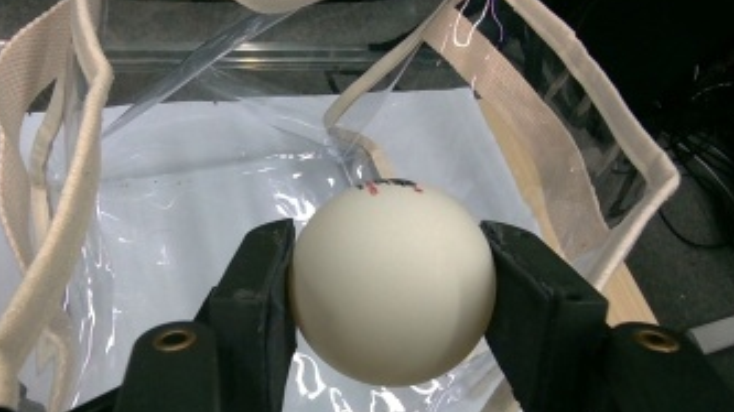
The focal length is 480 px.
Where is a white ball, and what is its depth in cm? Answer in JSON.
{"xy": [391, 272], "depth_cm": 7.9}
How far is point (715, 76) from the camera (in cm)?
144.1
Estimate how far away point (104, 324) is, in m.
0.285
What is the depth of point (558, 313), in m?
0.069
